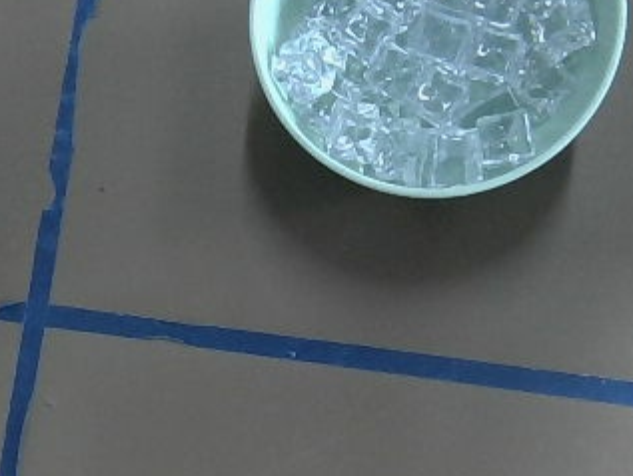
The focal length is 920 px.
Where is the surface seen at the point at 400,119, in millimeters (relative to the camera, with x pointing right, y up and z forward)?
(32, 46, 363)

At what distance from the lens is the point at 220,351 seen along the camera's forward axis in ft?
1.278

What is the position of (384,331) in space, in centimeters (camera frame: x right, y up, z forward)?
(2.8, -3.9, 38.5)

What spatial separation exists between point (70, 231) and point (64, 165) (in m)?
0.029

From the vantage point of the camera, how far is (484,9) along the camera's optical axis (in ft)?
1.205

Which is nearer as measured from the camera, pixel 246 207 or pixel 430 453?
pixel 430 453

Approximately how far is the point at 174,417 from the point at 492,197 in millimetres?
163

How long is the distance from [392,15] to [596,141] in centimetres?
10.0

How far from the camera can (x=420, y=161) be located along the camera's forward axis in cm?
35.8

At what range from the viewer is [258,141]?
403 millimetres

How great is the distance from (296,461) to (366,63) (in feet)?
0.536

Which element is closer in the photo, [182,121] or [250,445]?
[250,445]

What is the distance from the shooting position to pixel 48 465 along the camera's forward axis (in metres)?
0.388

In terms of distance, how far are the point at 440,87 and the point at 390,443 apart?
144mm

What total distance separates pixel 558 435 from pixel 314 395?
0.332 feet

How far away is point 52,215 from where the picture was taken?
1.332 feet

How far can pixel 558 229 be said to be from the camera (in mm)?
385

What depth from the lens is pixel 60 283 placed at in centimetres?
40.1

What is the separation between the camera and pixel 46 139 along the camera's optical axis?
412mm

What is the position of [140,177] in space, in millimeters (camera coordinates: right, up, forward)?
(-76, 26, 405)

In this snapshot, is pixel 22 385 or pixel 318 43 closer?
pixel 318 43
